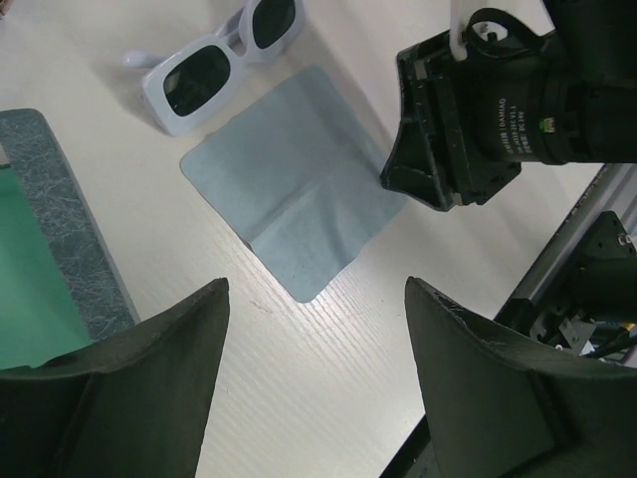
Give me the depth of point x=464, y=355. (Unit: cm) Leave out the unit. 9.1
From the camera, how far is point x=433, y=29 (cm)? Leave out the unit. 36.0
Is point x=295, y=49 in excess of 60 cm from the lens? No.
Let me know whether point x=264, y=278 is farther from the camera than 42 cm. No.
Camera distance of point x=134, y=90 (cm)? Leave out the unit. 24.6
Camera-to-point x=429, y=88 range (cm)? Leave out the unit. 21.3
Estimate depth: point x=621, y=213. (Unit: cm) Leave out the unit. 45.4
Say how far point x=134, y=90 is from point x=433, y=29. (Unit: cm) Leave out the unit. 27.1
